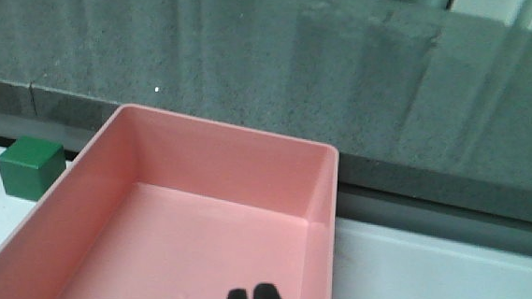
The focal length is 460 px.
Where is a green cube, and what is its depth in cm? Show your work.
Position in the image: (32, 163)
Edge pixels: (23, 197), (36, 139)
Span in the image = sqrt((36 - 23)^2 + (197 - 139)^2) = 59 px
True span: about 6.6 cm
Distance = focal length * true span / span in the image = 460 * 6.6 / 59 = 51.5 cm
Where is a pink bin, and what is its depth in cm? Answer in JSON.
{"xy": [178, 210], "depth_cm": 52.5}
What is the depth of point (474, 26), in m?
0.936
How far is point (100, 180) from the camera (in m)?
0.461
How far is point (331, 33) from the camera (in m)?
0.799
